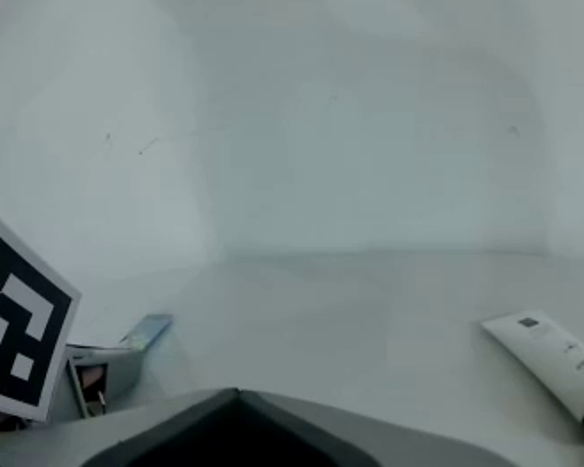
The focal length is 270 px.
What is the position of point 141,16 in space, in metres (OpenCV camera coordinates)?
(-0.173, -0.276, 0.251)

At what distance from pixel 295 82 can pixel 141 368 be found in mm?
305

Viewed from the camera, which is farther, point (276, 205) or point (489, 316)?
point (276, 205)

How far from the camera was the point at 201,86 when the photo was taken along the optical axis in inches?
11.00

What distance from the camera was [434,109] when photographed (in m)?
0.24

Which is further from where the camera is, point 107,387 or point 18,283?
point 107,387

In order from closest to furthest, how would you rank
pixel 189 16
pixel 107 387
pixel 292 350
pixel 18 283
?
pixel 18 283 < pixel 107 387 < pixel 292 350 < pixel 189 16

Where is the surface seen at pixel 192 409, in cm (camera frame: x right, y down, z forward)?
(-3.3, 6.1, 7.7)

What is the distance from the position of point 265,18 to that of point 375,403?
34.5 centimetres

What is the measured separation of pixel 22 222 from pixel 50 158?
0.28 metres

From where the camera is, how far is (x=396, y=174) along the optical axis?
0.899 ft

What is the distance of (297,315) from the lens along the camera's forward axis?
232mm

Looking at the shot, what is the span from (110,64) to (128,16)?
6.9cm

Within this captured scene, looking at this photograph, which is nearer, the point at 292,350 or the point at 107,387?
the point at 107,387

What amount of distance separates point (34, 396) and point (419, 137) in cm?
33.1

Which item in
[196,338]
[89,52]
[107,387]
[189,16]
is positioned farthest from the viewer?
[89,52]

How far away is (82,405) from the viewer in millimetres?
85

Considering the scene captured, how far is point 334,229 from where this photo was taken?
0.31 metres

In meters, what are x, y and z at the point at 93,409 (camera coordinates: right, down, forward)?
(-0.115, 0.105, 0.112)

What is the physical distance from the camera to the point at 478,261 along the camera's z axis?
25.6 centimetres

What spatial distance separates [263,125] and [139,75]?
0.18 metres

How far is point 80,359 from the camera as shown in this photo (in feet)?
0.34

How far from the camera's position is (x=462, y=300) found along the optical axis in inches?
8.28
